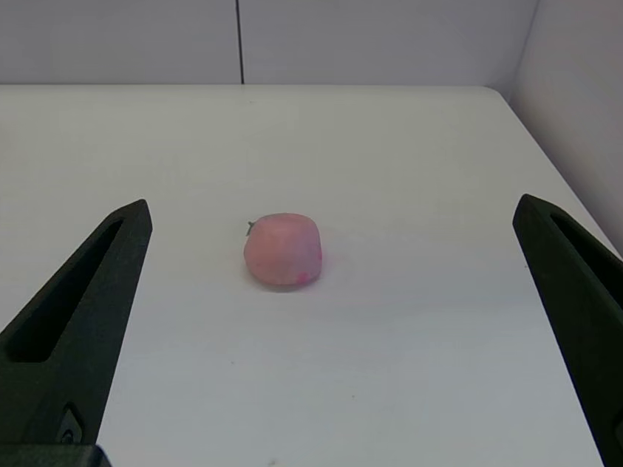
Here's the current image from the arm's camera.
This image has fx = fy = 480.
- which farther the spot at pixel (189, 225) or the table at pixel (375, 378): the spot at pixel (189, 225)
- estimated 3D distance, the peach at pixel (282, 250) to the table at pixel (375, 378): 12.0 cm
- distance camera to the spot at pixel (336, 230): 45.7 cm
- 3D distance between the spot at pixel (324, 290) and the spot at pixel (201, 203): 16.1 cm
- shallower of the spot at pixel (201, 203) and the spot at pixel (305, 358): the spot at pixel (305, 358)
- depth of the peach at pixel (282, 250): 38.1 cm
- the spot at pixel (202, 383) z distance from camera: 32.2 cm
